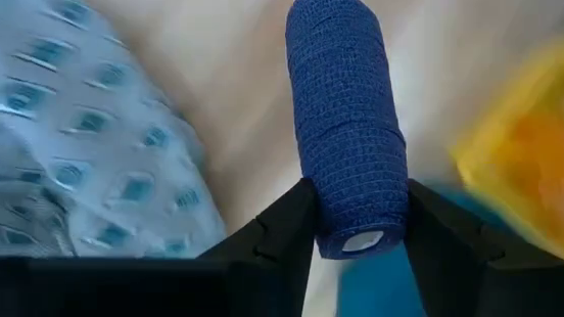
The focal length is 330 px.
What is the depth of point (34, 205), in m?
0.190
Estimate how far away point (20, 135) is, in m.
0.147
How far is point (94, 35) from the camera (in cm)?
17.7
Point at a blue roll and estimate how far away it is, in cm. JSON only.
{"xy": [349, 137], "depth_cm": 10.4}
